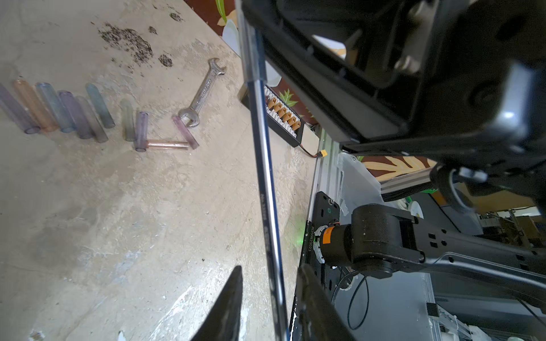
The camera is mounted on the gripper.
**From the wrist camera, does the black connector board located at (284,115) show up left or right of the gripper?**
Right, as far as I can tell.

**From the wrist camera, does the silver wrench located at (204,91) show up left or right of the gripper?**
Left, as far as I can tell.

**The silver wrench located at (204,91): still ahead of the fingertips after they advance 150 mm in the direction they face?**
Yes

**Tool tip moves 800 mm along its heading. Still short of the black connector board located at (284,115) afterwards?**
No

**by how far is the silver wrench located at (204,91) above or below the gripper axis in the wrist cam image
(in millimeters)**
53 mm up in the wrist view.

